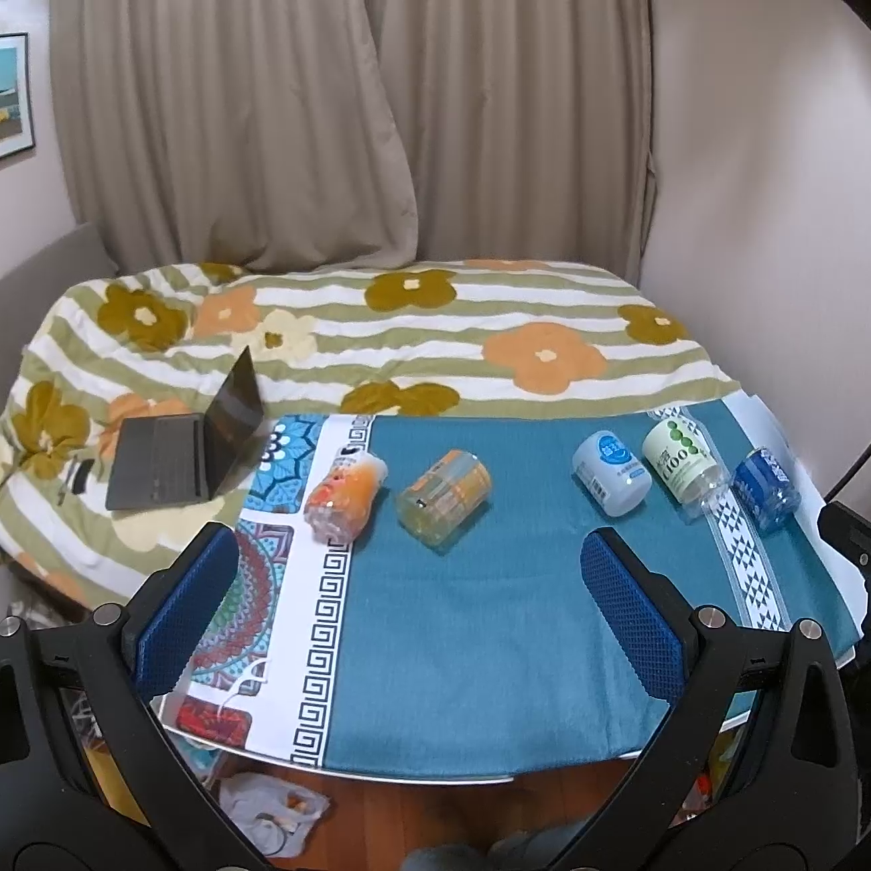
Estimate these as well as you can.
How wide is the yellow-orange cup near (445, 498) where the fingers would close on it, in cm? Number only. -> 5.9
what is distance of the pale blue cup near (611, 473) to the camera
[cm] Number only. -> 36.4
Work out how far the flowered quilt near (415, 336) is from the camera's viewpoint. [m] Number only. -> 0.988
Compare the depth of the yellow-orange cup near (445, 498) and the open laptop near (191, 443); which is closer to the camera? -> yellow-orange cup
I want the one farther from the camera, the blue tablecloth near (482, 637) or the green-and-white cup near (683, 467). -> green-and-white cup
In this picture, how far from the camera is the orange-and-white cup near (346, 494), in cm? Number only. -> 36.2
